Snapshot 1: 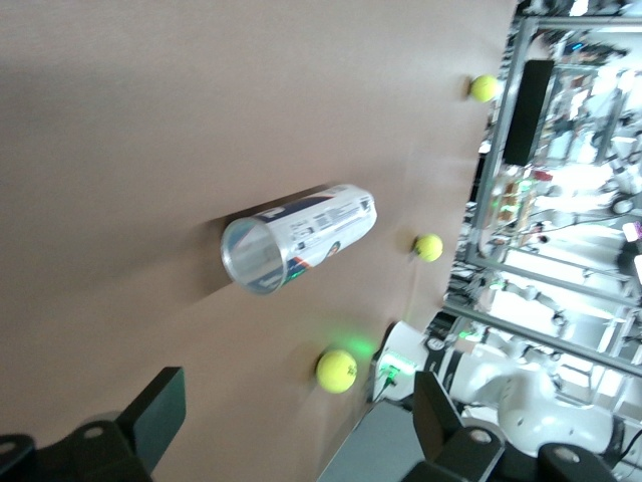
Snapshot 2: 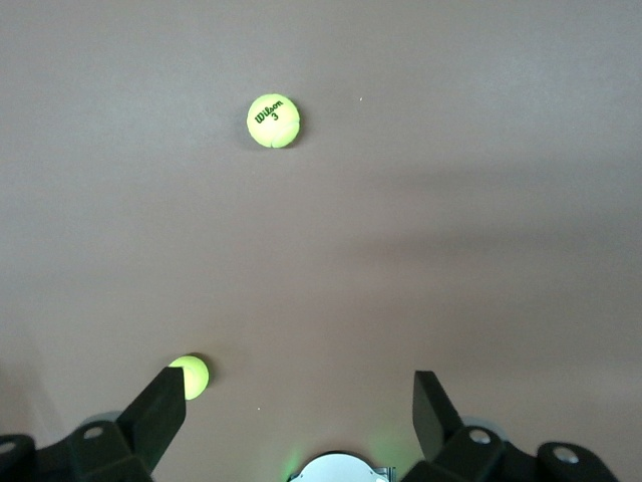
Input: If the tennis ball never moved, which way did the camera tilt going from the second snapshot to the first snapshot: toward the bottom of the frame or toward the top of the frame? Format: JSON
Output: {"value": "toward the top of the frame"}
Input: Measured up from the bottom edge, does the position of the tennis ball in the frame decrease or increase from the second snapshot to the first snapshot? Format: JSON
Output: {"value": "decrease"}
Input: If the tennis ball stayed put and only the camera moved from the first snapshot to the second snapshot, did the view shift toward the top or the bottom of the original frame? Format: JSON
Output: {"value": "the bottom"}
